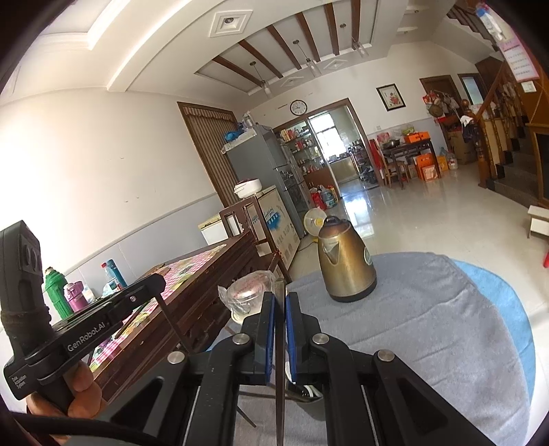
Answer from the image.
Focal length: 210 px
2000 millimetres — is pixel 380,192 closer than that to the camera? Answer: no
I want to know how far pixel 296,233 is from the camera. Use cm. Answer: It's about 288.8 centimetres away.
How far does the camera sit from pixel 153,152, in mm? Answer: Its depth is about 1735 millimetres.
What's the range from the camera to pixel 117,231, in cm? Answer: 126.5 centimetres or so.
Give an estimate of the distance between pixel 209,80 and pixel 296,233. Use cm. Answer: ~257.9 centimetres
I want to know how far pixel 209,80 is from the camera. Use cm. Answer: About 221.1 centimetres from the camera.
